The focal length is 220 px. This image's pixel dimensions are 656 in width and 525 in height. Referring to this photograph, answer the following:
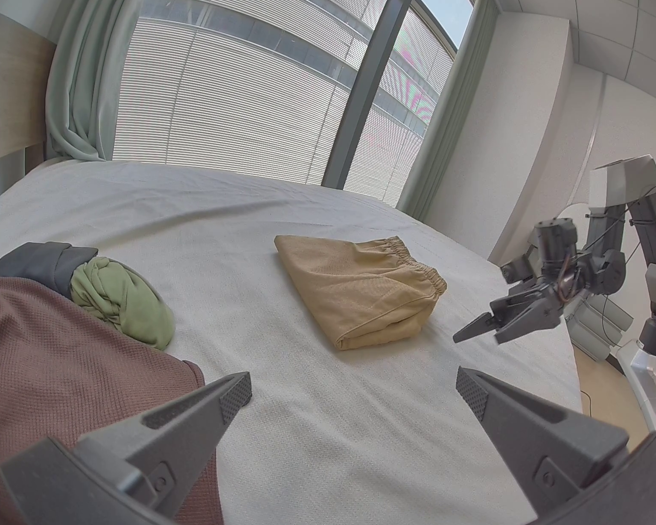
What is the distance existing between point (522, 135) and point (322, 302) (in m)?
2.270

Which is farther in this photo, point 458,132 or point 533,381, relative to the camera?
point 458,132

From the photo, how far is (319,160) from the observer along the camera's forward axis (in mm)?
1436

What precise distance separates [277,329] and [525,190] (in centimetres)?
229.1

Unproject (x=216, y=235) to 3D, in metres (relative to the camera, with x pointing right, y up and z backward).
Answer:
(-0.210, 0.050, -0.393)

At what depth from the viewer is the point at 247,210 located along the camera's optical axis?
55.5cm

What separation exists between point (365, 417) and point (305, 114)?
146.9 centimetres

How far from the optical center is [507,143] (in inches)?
55.84

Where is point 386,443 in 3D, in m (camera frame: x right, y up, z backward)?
(0.049, -0.164, -0.160)

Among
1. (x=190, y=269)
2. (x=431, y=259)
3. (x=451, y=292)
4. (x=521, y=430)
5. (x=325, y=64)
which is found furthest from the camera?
(x=325, y=64)

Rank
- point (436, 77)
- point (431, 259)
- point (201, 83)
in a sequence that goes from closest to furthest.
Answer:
point (431, 259), point (201, 83), point (436, 77)

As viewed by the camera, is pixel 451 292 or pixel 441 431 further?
pixel 451 292

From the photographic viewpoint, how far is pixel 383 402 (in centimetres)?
20.0

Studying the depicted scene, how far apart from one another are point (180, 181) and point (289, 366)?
725 mm

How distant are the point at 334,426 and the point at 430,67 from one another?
2.267 metres

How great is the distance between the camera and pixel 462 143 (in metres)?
1.723

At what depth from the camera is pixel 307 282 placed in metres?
0.305

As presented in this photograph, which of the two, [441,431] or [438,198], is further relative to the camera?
[438,198]

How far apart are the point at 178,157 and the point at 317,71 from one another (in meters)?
0.919

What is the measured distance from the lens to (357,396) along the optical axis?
20.1cm

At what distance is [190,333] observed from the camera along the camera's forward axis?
0.680 ft

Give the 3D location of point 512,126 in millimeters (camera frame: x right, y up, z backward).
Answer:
(1596, 1216, -1351)

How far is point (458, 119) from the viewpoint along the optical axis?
1.604 m
